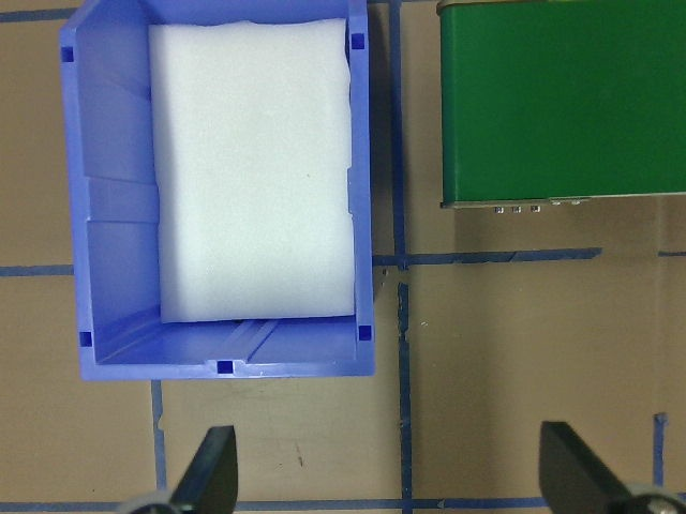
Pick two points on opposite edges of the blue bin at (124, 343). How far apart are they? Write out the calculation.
Actual span ≈ 20.0 cm
Edges: (70, 191), (369, 185)
Span in the image = √((369 - 70)² + (191 - 185)²) = 299 px
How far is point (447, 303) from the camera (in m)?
0.46
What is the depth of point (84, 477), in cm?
49.1
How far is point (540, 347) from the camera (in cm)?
46.1
